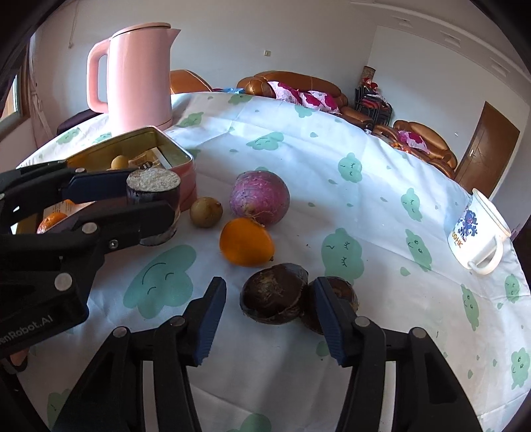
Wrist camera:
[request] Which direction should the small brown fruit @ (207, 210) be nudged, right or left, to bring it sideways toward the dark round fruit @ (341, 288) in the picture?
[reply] right
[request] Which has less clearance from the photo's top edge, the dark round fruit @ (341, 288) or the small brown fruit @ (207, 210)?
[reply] the small brown fruit
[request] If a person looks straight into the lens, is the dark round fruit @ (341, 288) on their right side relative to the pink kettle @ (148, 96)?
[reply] no
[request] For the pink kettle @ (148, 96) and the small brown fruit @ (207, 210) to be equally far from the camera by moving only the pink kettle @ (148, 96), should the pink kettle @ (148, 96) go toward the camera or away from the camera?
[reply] toward the camera
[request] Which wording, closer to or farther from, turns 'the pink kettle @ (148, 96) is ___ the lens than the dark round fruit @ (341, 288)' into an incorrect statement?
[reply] closer to
